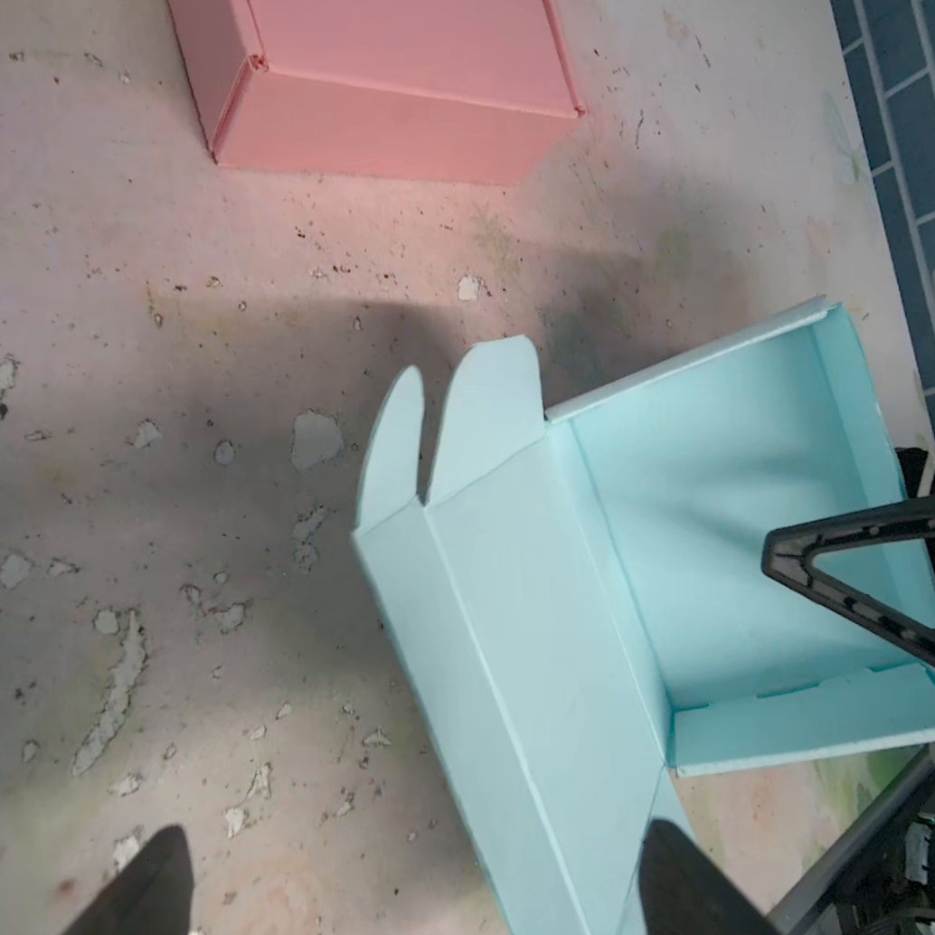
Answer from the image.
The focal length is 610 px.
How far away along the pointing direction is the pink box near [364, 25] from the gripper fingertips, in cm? 18 cm.
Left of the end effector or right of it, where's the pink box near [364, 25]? Left.
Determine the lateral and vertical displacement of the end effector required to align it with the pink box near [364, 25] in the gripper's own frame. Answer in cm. Left: 1 cm, then up: 13 cm.
